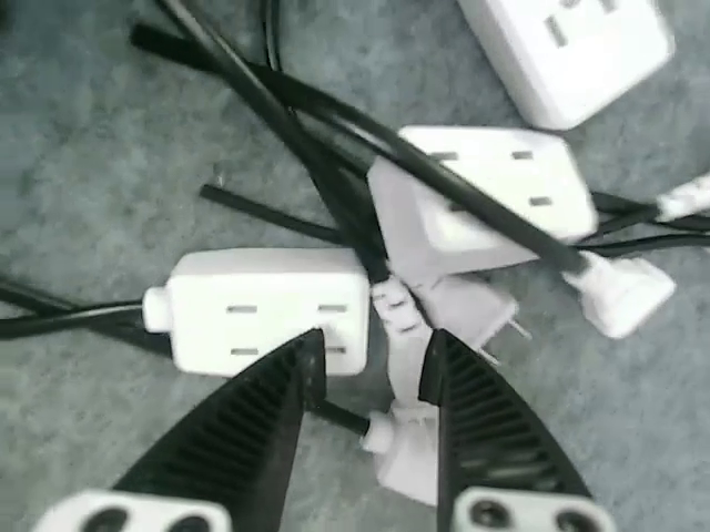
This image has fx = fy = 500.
front-most of the spot at [413, 293], the spot at [537, 515]:
The spot at [537, 515]
front-most of the spot at [668, 211], the spot at [64, 49]:
The spot at [64, 49]
front-most of the spot at [484, 498], the spot at [311, 247]:
The spot at [484, 498]
estimated depth of the spot at [188, 67]:
0.124 m
distance from the spot at [537, 515] to the spot at [484, 498]:
0.008 m
distance the spot at [668, 211] to the spot at [188, 67]:
0.148 m
